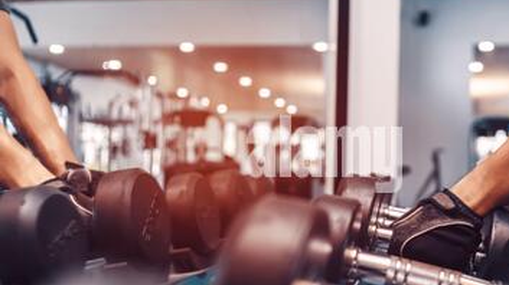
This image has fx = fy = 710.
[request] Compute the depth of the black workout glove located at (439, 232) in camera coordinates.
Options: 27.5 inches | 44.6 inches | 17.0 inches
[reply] 27.5 inches
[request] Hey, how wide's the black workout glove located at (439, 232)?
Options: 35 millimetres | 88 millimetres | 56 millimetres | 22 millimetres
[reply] 88 millimetres
